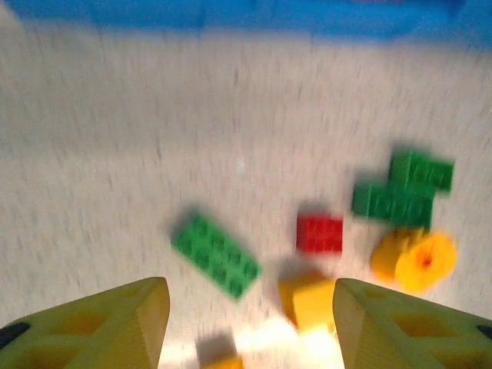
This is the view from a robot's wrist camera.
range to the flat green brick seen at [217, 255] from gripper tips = 122 mm
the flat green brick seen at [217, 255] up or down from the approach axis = down
